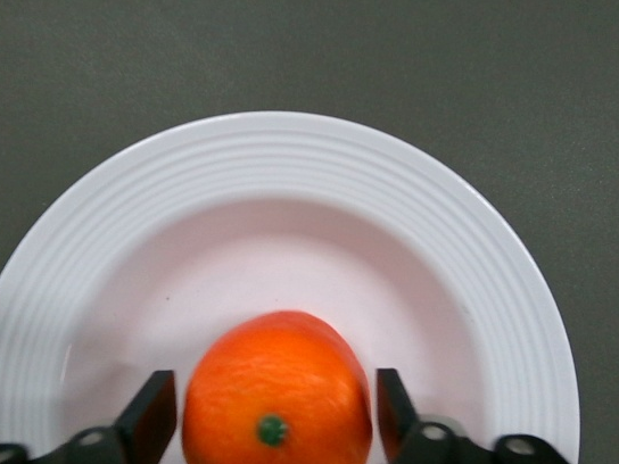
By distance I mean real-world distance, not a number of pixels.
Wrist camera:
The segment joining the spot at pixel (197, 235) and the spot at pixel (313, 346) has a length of 6.6 cm.
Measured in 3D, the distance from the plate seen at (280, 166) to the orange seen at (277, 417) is 8.9 cm.
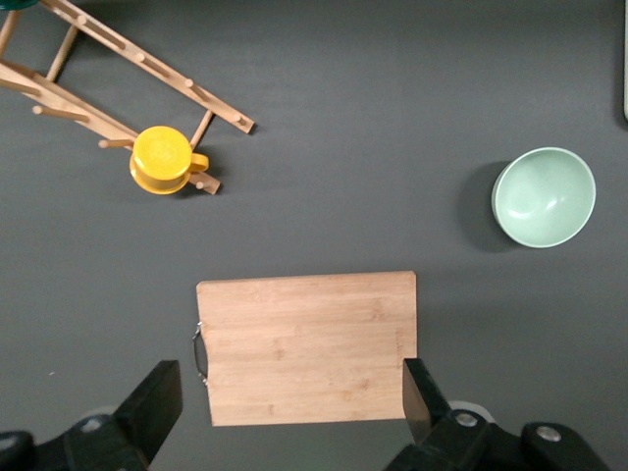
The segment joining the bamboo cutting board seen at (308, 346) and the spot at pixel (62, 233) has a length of 41.6 cm.
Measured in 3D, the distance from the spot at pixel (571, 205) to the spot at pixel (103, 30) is 64.0 cm.
